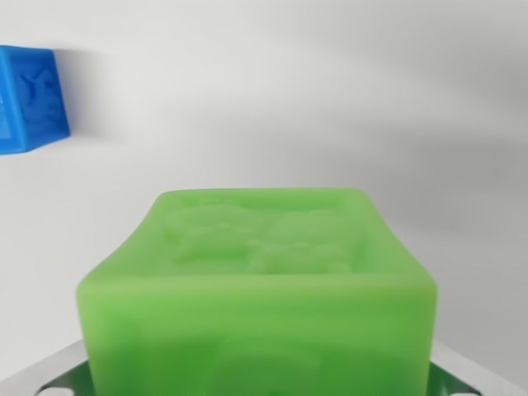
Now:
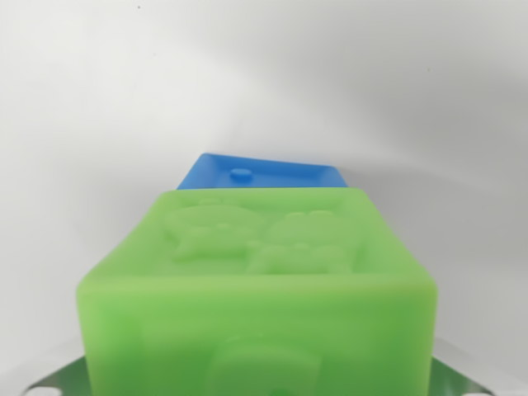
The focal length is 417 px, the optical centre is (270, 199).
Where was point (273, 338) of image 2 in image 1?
moved
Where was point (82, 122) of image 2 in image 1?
out of view
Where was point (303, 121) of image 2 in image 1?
[23, 23]
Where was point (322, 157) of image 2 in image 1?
[42, 44]
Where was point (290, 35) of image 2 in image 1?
out of view
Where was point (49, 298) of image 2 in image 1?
out of view
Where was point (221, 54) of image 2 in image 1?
out of view
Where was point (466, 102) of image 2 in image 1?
out of view
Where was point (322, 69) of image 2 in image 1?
out of view
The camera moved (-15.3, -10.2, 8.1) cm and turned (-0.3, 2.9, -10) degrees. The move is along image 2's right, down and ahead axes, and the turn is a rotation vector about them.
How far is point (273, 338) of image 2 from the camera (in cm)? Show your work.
Same point in image 1: it moved, so can't triangulate
Estimated depth ~ 7.3 cm
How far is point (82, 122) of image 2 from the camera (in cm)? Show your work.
Same point in image 1: out of view, so can't triangulate
Estimated depth ~ 16.3 cm
